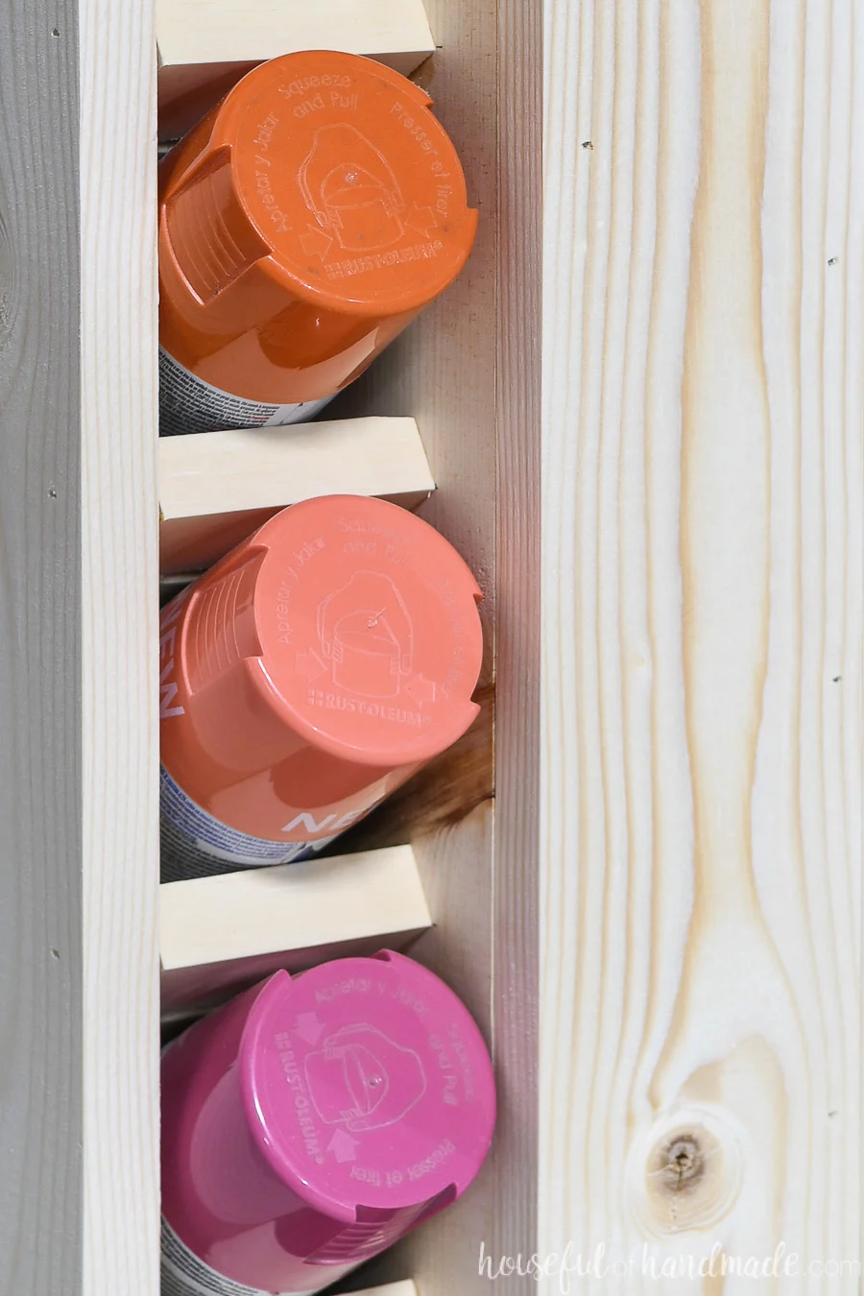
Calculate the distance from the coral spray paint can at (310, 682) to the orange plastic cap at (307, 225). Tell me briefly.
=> Just about 10.6 cm.
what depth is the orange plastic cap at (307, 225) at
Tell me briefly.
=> Roughly 48.2 cm.
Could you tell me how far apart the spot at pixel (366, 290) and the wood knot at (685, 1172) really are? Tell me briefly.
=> roughly 22.8 cm
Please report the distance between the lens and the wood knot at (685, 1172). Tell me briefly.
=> 51.2 cm from the camera.
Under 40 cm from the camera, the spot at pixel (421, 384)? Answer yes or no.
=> No.
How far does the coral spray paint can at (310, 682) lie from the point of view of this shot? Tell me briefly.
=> 47.9 cm or so.
